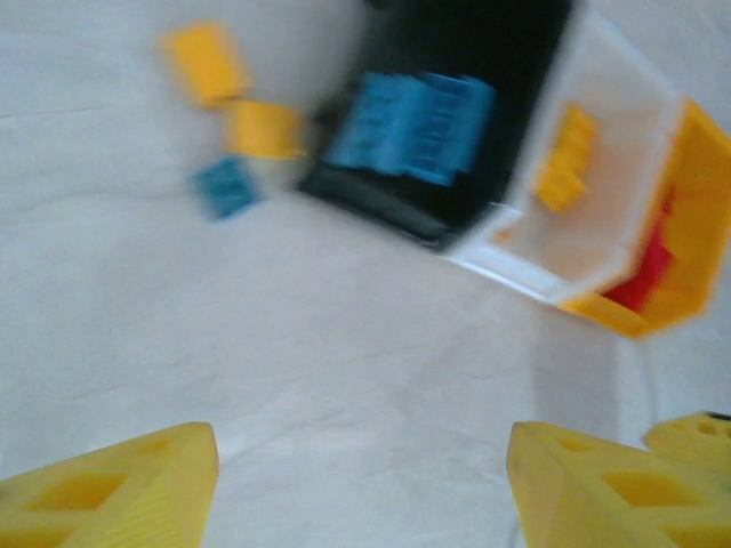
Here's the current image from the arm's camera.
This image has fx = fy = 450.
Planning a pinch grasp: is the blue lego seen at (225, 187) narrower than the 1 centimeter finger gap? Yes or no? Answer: No
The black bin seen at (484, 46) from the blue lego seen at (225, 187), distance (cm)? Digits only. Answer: 20.6
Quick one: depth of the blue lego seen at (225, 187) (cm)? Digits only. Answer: 26.5
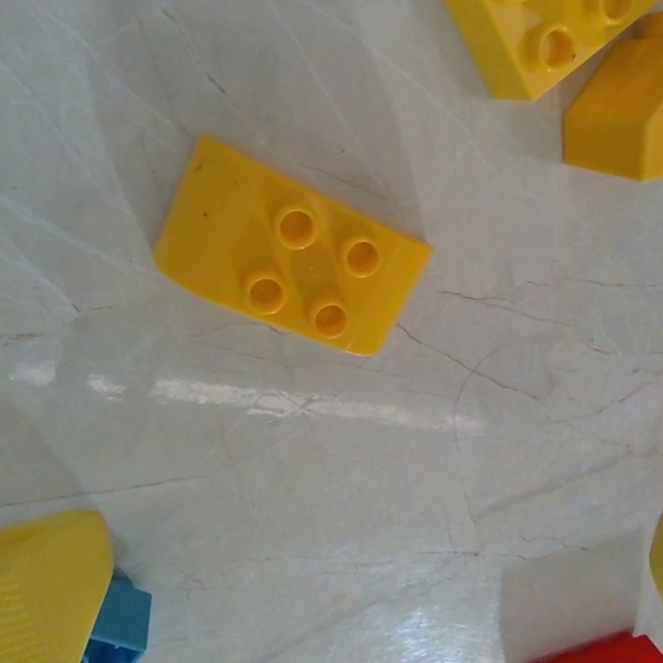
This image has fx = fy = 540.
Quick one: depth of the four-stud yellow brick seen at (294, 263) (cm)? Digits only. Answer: 12.0
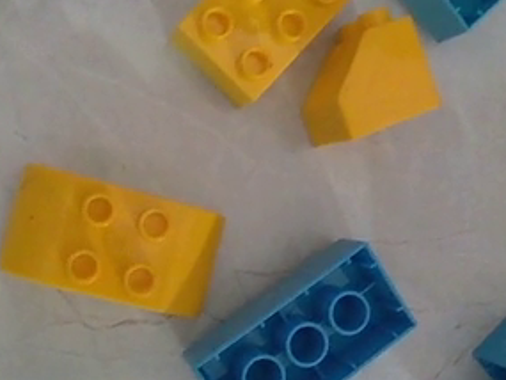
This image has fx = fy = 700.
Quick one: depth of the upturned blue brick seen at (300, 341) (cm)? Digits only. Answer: 21.2
